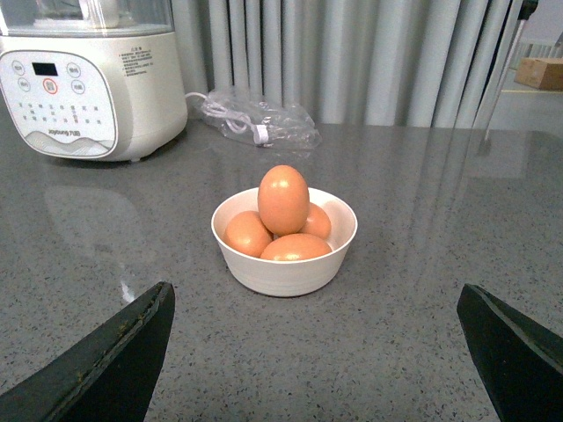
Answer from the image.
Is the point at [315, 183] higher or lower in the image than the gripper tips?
higher
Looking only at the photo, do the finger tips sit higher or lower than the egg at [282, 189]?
lower
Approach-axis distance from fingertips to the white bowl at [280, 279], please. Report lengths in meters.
0.120 m
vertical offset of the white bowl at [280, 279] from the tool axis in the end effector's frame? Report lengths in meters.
down 0.096 m
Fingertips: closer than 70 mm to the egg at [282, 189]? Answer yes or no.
no
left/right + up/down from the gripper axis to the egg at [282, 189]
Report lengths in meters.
left 0.008 m; down 0.048 m
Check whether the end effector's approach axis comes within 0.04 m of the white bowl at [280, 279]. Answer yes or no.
no
